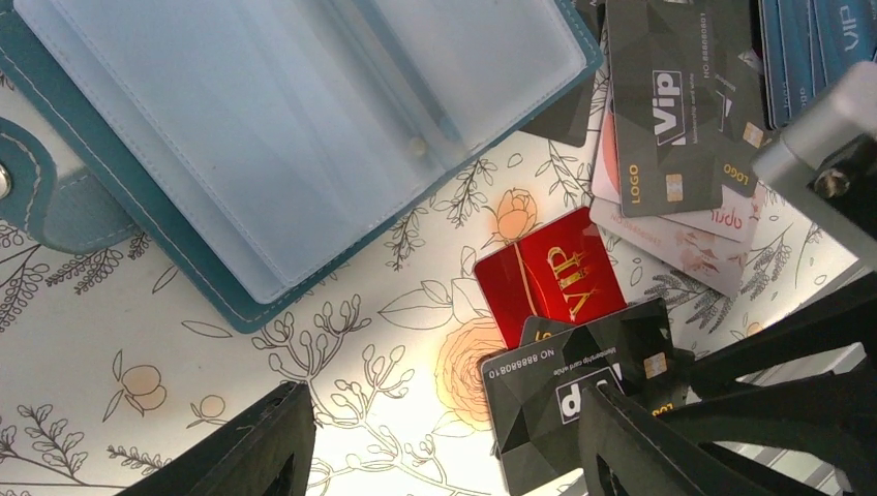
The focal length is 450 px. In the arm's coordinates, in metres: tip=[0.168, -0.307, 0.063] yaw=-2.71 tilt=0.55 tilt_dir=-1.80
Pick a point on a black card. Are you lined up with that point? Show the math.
Black card: pixel (558, 124)
Spot straight below the gripper: (388, 349)
Error right in the image: about 0.066 m
Error up in the image: about 0.079 m
Image right, in the arm's axes = (cos(yaw), sin(yaw)) = (cos(-2.71), sin(-2.71)) = (-0.908, -0.418)
Image up, in the arm's axes = (-sin(yaw), cos(yaw)) = (0.418, -0.908)
Move = error right * image right + error up * image up = 0.066 * (-0.908, -0.418) + 0.079 * (0.418, -0.908) = (-0.027, -0.099) m
Target = tip + move = (0.168, -0.307) + (-0.027, -0.099) = (0.141, -0.406) m
Length of the move = sqrt((-0.027)^2 + (-0.099)^2) = 0.103 m
Lined up (within 0.02 m)? 0.103 >= 0.02, so no
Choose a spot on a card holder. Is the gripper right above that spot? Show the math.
Card holder: pixel (297, 111)
Spot straight below the gripper: (388, 349)
Error right in the image: about -0.028 m
Error up in the image: about 0.072 m
Image right, in the arm's axes = (cos(yaw), sin(yaw)) = (cos(-2.71), sin(-2.71)) = (-0.908, -0.418)
Image up, in the arm's axes = (-sin(yaw), cos(yaw)) = (0.418, -0.908)
Move = error right * image right + error up * image up = -0.028 * (-0.908, -0.418) + 0.072 * (0.418, -0.908) = (0.056, -0.054) m
Target = tip + move = (0.168, -0.307) + (0.056, -0.054) = (0.224, -0.361) m
Length of the move = sqrt(0.056^2 + (-0.054)^2) = 0.078 m
Lined up (within 0.02 m)? 0.078 >= 0.02, so no
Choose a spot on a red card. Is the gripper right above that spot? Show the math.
Red card: pixel (546, 278)
Spot straight below the gripper: (388, 349)
Error right in the image: about 0.060 m
Error up in the image: about 0.021 m
Image right, in the arm's axes = (cos(yaw), sin(yaw)) = (cos(-2.71), sin(-2.71)) = (-0.908, -0.418)
Image up, in the arm's axes = (-sin(yaw), cos(yaw)) = (0.418, -0.908)
Move = error right * image right + error up * image up = 0.060 * (-0.908, -0.418) + 0.021 * (0.418, -0.908) = (-0.046, -0.044) m
Target = tip + move = (0.168, -0.307) + (-0.046, -0.044) = (0.122, -0.351) m
Length of the move = sqrt((-0.046)^2 + (-0.044)^2) = 0.064 m
Lined up (within 0.02 m)? 0.064 >= 0.02, so no
